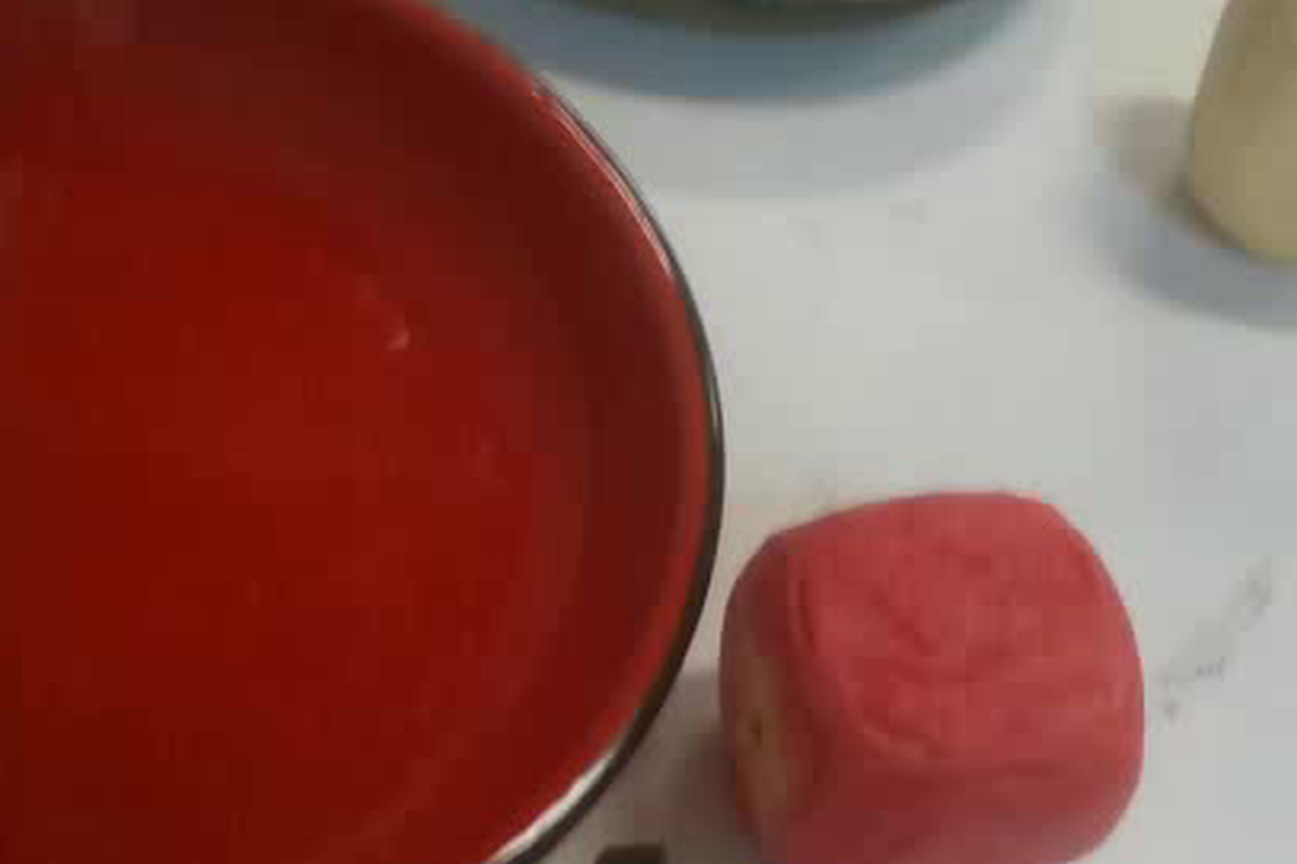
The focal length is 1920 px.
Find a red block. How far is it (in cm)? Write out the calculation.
Pixel: (938, 693)
Edges: (721, 699), (1142, 699)
Size in the image = 1142 − 721 = 421 px
Real size ≈ 7.0 cm
Distance = focal length × real size ÷ size in the image = 1920 × 7.0 ÷ 421 = 31.9 cm
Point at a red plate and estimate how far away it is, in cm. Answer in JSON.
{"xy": [132, 428], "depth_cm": 35.4}
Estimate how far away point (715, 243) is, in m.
0.426
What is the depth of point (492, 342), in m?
0.379
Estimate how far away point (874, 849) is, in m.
0.312
